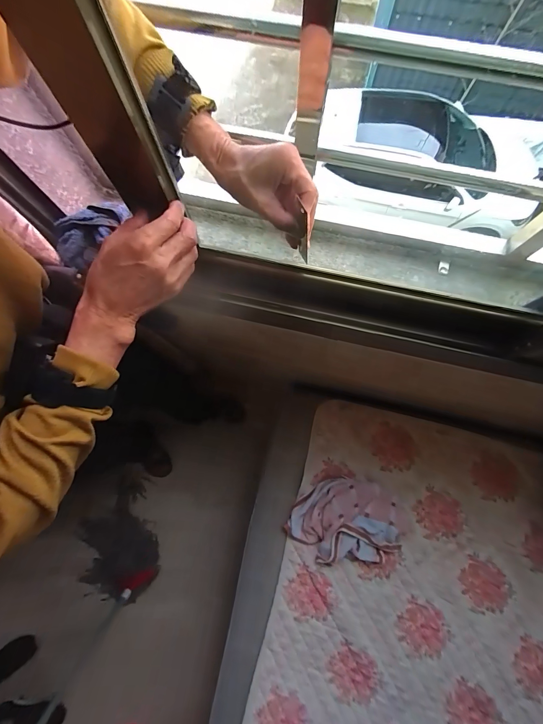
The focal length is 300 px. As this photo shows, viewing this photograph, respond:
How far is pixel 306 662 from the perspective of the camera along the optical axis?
29.90 inches

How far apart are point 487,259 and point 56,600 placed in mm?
1752

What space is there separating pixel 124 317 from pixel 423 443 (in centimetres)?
82.1

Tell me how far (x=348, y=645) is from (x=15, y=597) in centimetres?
127.5

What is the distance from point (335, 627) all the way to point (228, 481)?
631 millimetres

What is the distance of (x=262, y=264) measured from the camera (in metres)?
0.415

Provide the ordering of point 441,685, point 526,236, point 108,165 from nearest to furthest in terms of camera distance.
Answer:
point 108,165 → point 526,236 → point 441,685

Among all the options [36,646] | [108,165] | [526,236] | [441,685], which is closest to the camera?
[108,165]

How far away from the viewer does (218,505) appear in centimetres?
122.6

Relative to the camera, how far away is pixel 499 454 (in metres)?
0.834

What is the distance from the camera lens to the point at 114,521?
47.93 inches

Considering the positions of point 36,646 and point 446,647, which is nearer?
point 446,647

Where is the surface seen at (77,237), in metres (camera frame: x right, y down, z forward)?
(-0.268, -0.172, 0.415)

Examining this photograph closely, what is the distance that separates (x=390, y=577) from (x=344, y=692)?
0.946 ft

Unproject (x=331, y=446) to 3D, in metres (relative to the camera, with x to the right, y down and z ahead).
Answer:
(0.174, 0.243, 0.869)

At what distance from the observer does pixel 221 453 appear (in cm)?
131.8

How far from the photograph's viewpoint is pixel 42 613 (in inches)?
45.54

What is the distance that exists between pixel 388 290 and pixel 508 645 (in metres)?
1.015

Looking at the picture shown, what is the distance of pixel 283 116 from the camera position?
36.8 cm

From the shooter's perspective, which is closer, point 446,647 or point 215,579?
point 446,647

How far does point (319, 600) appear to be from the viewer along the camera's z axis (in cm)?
78.1

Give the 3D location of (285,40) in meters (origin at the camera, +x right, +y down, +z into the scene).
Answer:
(0.013, -0.308, 0.287)

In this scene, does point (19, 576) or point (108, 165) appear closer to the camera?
point (108, 165)
